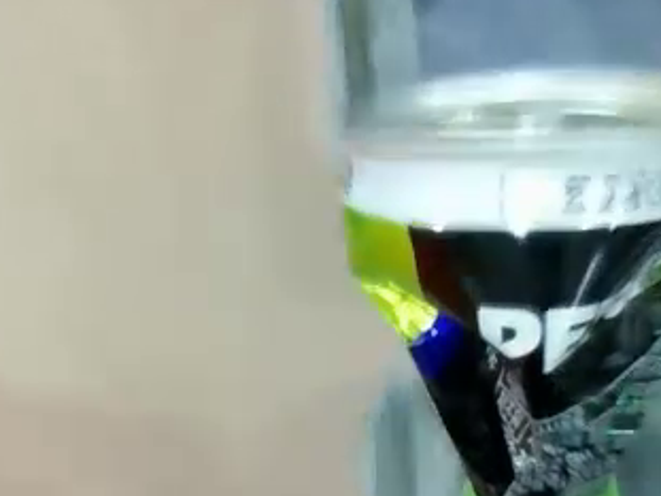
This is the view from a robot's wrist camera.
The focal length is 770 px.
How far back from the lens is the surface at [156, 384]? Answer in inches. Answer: around 17.2 in
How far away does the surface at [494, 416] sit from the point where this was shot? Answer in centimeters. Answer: around 10.0 cm
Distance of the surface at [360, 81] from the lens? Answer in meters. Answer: around 0.391 m
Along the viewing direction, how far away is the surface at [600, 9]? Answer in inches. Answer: around 15.7 in
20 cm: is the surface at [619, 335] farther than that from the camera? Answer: no
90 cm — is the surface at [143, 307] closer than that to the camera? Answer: yes
